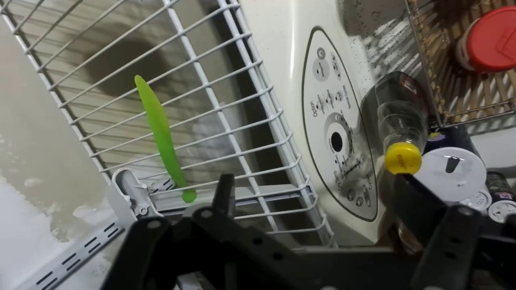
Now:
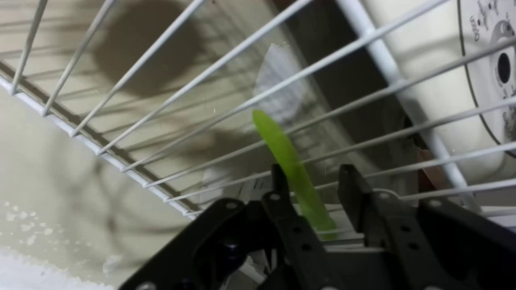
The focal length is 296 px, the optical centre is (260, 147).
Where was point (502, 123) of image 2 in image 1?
[333, 178]
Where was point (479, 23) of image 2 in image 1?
[317, 107]
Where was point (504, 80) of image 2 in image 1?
[337, 150]
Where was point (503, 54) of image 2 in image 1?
[336, 133]
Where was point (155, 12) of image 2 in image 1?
[139, 49]
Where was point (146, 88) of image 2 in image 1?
[112, 90]
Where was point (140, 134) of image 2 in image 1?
[94, 115]
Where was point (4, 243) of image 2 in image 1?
out of view
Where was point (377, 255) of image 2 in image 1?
on the gripper
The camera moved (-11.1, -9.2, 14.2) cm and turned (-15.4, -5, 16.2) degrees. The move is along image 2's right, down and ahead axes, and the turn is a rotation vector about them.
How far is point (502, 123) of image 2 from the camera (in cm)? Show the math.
Same point in image 1: (333, 178)
Lens distortion: small
With the camera's turn undone = (333, 178) rotated by (15.4, 5, -16.2) degrees = (357, 72)
Shift in x = 357 - 502 = -145 px
Pixels from centre = 357 - 260 = 97 px
Depth = (focal length · move right - pixels from centre · move ahead) / shift = (296 · (-11.1) - 97 · 14.2) / (-145) = (-3285.6 - 1377.4) / (-145) = -4663 / (-145) = 32.2 cm
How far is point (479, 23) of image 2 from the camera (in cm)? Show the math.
Same point in image 1: (317, 107)
Lens distortion: small
With the camera's turn undone = (317, 107) rotated by (15.4, 5, -16.2) degrees = (323, 0)
Shift in x = 323 - 479 = -156 px
Pixels from centre = 323 - 260 = 63 px
Depth = (focal length · move right - pixels from centre · move ahead) / shift = (296 · (-11.1) - 63 · 14.2) / (-156) = (-3285.6 - 894.6) / (-156) = -4180.2 / (-156) = 26.8 cm
